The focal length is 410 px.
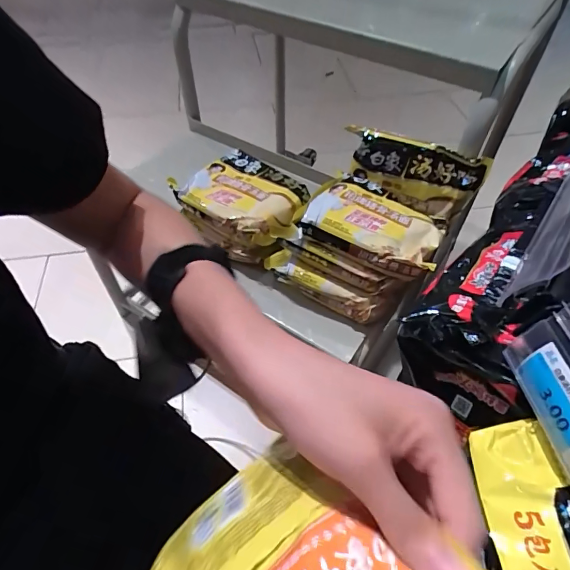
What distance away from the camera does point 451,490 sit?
15.6 cm

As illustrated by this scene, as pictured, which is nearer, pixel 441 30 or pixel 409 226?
pixel 409 226

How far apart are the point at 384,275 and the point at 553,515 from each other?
250 mm

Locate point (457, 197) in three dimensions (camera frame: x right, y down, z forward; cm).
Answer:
(20.8, -10.6, 49.5)

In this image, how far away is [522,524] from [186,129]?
1.529 metres

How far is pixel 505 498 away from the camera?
25.9cm

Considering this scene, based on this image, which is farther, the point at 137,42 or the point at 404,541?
the point at 137,42

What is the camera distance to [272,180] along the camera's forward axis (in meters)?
0.563

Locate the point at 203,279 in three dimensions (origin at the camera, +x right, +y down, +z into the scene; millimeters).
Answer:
(-48, -4, 244)

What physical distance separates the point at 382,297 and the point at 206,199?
0.252 metres

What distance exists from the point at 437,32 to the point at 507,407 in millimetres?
492

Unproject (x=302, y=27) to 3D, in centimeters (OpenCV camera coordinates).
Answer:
(2.2, -31.4, 50.2)

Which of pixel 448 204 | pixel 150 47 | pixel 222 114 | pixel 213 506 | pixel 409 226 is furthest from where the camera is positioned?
pixel 222 114

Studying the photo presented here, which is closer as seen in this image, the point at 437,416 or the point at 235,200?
the point at 437,416

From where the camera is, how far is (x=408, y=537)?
0.485ft

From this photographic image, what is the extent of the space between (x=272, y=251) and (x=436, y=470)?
0.377 metres

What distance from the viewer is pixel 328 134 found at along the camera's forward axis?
1390 millimetres

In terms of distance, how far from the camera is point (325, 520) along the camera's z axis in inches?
6.85

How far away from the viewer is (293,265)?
0.500m

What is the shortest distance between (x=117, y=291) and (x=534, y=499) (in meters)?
0.750

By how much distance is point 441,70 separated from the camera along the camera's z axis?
0.459 m

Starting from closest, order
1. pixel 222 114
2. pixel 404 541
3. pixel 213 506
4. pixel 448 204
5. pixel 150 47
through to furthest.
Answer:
pixel 404 541 → pixel 213 506 → pixel 448 204 → pixel 150 47 → pixel 222 114

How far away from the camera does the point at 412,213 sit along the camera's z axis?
0.478 meters
